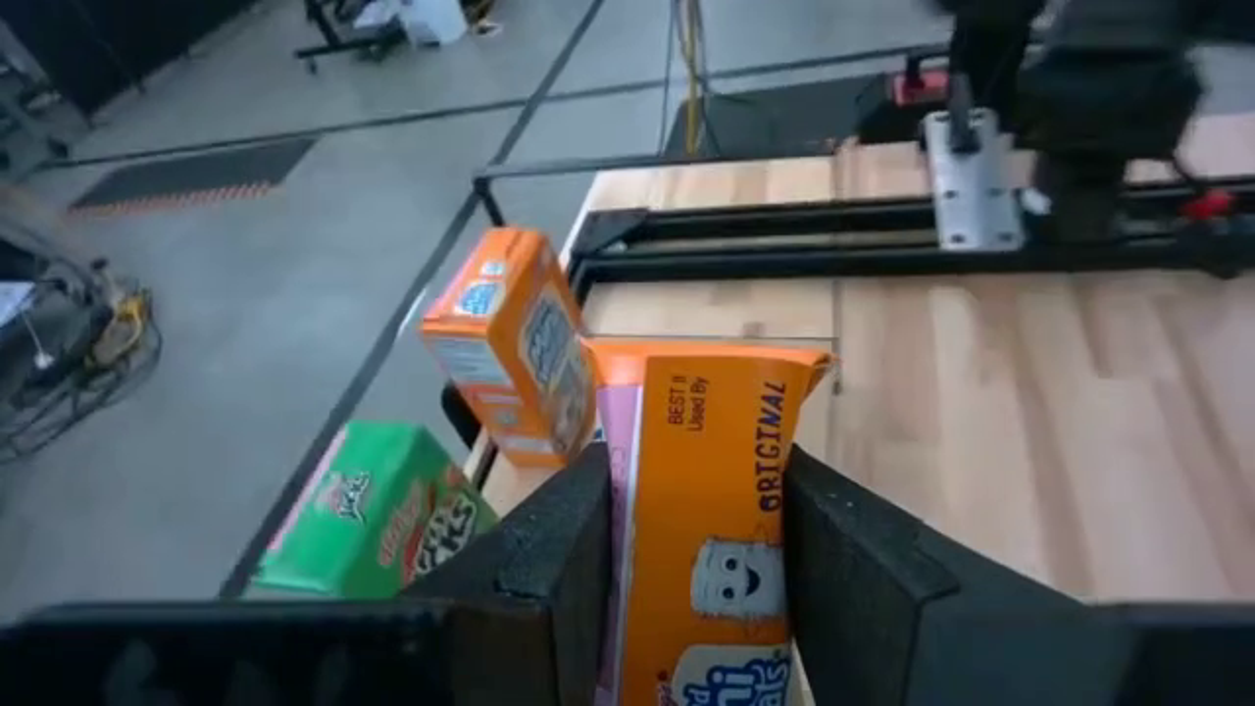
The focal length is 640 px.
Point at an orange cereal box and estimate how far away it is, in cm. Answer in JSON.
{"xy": [502, 316], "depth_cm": 30.2}
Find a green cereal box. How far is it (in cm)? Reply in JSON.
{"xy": [389, 510], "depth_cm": 24.4}
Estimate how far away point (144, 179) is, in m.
3.370
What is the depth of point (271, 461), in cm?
174.5
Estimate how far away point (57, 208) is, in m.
3.380
